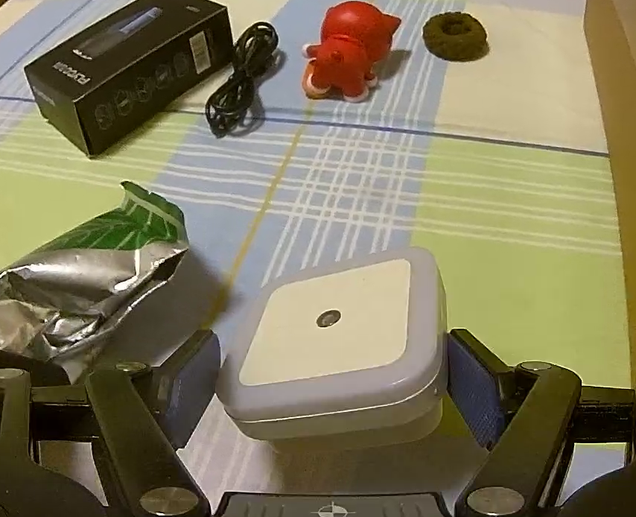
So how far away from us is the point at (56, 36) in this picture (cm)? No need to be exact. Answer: Around 44 cm
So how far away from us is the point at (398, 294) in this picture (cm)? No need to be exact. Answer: Around 14 cm
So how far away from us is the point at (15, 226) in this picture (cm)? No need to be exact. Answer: Around 29 cm
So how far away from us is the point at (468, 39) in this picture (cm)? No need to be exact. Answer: Around 34 cm
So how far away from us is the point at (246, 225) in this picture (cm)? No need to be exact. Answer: Around 27 cm
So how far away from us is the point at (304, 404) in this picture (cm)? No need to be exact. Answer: Around 12 cm
